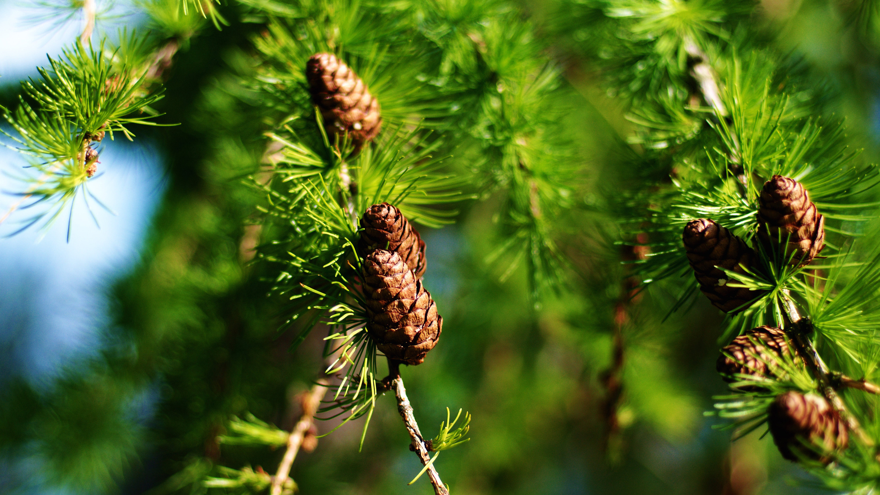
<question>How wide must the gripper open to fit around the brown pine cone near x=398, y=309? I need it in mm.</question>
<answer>Probably around 18 millimeters.</answer>
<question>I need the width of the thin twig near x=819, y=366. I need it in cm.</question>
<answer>About 0.3 centimeters.</answer>
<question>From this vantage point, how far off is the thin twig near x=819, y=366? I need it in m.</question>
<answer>It's 0.140 meters away.</answer>
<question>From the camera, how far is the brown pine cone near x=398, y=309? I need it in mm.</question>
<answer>It's roughly 144 millimeters from the lens.</answer>
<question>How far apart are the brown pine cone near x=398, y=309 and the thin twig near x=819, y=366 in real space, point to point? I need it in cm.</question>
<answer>Around 10.6 centimeters, point to point.</answer>
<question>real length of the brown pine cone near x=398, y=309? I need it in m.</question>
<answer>I'd guess 0.032 meters.</answer>
